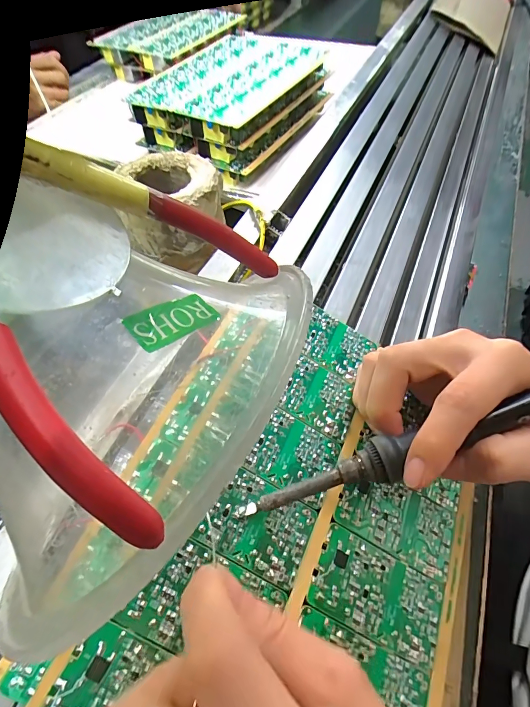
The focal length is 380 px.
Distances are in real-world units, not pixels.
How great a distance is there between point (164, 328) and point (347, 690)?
0.443 ft

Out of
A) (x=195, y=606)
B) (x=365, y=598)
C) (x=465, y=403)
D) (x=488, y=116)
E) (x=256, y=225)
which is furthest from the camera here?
(x=488, y=116)

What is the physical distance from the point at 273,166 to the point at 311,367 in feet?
1.09

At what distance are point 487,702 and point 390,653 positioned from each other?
0.905 ft

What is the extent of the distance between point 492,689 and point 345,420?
13.22 inches

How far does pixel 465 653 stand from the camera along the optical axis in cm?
25.2

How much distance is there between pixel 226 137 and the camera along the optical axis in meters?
0.40

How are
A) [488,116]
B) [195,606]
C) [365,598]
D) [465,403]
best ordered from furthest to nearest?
[488,116] → [365,598] → [465,403] → [195,606]

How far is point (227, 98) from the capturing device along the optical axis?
16.33 inches

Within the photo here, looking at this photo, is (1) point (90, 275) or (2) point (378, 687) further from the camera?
(2) point (378, 687)

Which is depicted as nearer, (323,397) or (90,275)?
(90,275)

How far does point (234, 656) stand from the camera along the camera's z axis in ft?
0.33

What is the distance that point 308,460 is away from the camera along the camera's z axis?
0.21 m

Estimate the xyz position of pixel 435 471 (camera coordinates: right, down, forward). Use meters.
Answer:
(0.074, 0.051, 0.164)

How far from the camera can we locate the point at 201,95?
416mm

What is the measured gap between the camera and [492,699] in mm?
347

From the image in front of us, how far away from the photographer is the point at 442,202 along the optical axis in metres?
0.54

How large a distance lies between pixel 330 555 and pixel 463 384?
109 mm

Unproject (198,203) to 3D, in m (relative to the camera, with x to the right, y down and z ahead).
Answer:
(-0.055, -0.124, 0.313)

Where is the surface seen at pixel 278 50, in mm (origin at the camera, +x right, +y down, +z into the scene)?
(17, -387, 483)

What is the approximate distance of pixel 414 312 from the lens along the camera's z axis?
653 millimetres

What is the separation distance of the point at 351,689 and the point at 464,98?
944 millimetres

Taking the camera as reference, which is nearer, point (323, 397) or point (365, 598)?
point (365, 598)
